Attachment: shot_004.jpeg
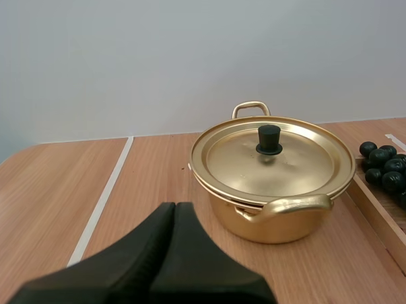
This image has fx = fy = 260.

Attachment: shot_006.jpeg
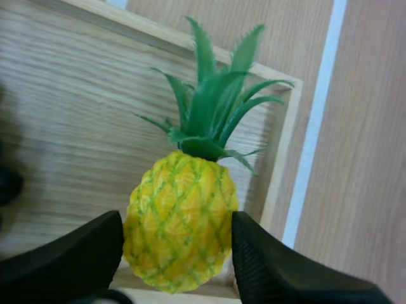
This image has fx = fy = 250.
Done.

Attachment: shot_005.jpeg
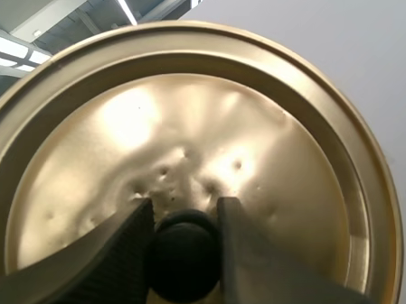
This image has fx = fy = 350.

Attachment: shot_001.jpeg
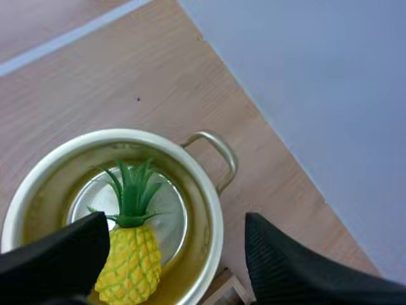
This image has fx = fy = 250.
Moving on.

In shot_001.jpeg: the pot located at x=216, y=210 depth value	20.6 centimeters
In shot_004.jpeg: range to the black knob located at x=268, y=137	26.3 centimeters
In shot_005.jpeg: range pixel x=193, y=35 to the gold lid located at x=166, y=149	5.2 centimeters
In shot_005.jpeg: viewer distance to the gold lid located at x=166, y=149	15.0 centimeters
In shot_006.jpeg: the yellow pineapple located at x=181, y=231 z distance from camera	10.6 centimeters
